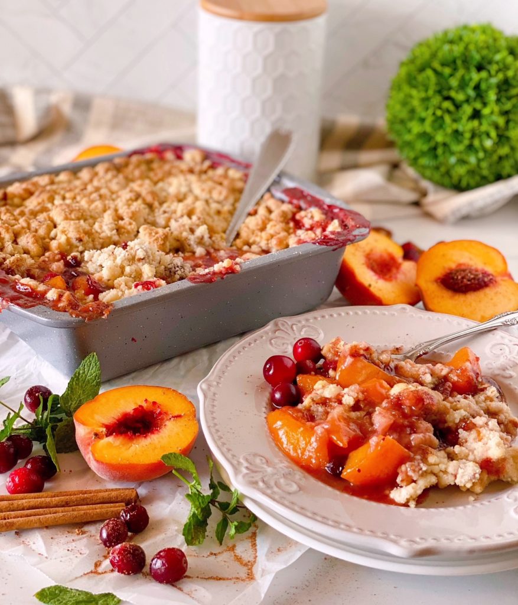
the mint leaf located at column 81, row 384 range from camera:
27.1 in
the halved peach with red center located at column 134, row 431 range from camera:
26.3 in
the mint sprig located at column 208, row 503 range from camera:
25.0 in
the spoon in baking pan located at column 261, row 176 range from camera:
35.7 in
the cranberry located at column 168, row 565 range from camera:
23.5 in
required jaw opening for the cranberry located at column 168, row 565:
0.7 in
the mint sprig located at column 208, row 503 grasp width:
1.4 in
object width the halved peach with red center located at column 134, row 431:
2.7 in
